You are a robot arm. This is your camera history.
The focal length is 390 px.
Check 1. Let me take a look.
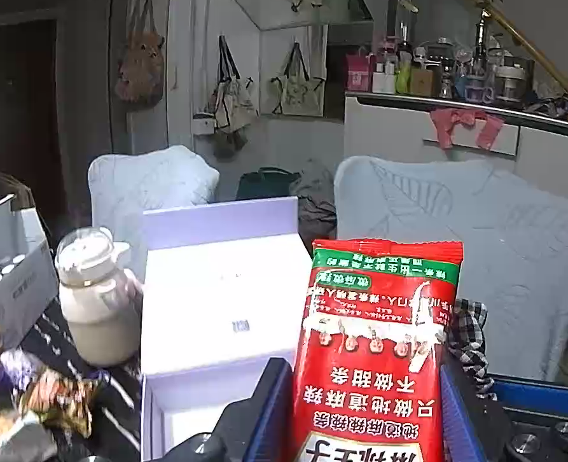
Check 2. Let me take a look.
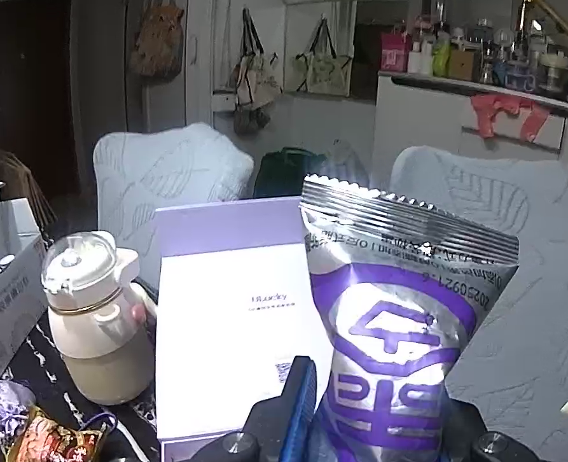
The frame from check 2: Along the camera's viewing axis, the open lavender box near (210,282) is 0.396 m out.
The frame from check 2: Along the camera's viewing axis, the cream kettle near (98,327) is 0.309 m out.
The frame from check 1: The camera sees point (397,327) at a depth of 0.119 m.
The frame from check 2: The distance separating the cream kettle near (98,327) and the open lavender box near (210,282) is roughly 0.127 m.
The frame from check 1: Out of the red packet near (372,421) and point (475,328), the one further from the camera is point (475,328).
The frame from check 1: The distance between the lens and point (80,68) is 2.909 m.
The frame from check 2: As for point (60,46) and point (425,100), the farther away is point (60,46).
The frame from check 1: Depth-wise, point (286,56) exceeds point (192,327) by 1.974 m.
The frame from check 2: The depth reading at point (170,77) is 1.950 m.
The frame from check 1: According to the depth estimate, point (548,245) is 0.464 m from the camera.
